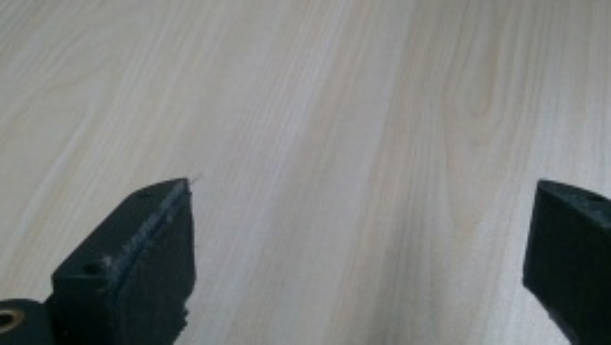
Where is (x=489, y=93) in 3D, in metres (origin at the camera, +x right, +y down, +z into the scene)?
(0.075, -0.032, 0.202)

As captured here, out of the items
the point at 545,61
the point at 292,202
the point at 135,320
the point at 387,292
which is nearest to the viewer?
the point at 135,320

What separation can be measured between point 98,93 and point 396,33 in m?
0.13

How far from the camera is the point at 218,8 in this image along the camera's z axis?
0.24m

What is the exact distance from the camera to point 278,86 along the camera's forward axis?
0.21 metres

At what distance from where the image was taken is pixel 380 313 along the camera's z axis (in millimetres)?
160

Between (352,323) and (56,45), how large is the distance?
187 millimetres

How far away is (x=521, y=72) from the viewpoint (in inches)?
8.14

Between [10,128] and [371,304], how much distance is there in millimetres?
166

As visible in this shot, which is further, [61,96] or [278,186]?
[61,96]

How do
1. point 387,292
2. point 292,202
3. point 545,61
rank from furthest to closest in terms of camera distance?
point 545,61 → point 292,202 → point 387,292

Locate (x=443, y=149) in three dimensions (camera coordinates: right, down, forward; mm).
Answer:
(53, -9, 191)

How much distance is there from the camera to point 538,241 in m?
0.10

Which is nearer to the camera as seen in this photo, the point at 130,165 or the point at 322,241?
the point at 322,241

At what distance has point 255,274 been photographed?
6.70 inches

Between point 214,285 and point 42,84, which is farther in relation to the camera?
point 42,84

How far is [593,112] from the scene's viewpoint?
194 mm

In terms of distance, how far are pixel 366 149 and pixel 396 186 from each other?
0.064 ft

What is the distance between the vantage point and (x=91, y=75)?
0.22 m

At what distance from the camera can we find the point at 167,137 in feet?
0.67

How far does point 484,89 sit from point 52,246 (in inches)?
6.98

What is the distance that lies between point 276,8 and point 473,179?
0.403 feet

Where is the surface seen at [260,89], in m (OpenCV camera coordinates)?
(-0.019, -0.035, 0.213)
